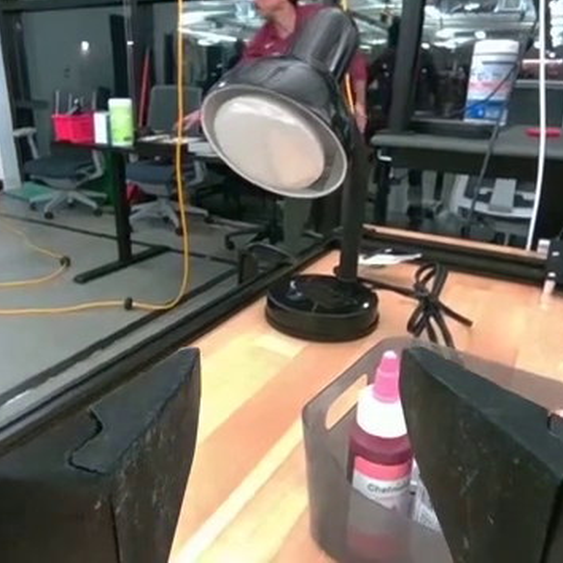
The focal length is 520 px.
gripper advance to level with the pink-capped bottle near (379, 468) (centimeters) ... 10.2
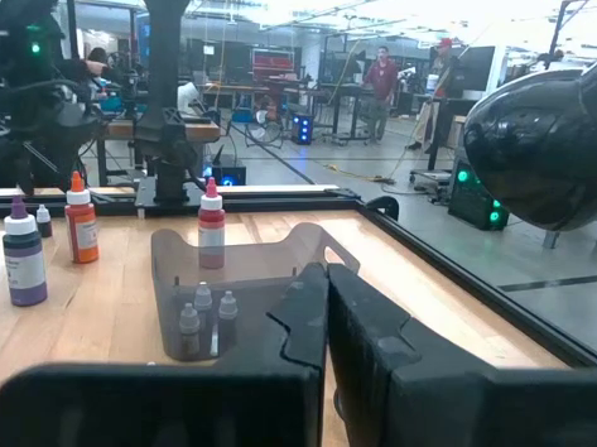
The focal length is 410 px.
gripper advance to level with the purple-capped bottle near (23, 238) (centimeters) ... 30.1
